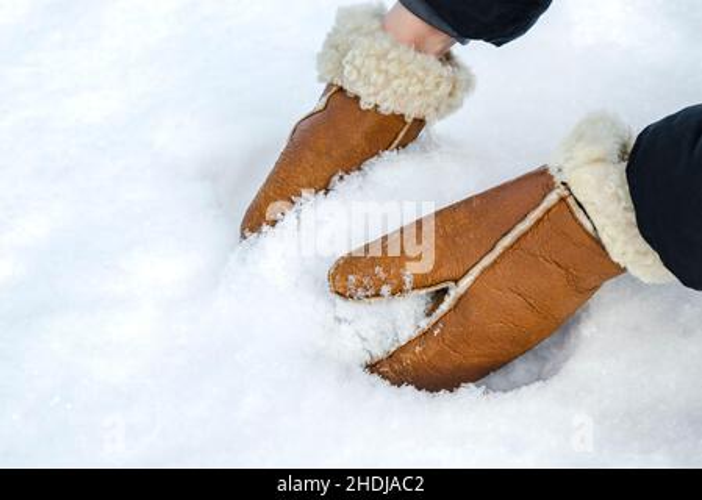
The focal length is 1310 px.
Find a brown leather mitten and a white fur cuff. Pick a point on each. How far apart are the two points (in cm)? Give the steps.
Brown leather mitten: pixel (512, 263), depth ≈ 106.2 cm
White fur cuff: pixel (608, 192), depth ≈ 100.4 cm
Gap in the image plane ≈ 8.6 cm
Depth gap = 106.2 - 100.4 = 5.8 cm
Total distance = sqrt(gap in the image plane^2 + depth gap^2) = sqrt(8.6^2 + 5.8^2) = 10.4 cm
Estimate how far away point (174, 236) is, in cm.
124.6
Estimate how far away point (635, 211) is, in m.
0.99
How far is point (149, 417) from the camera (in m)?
1.07
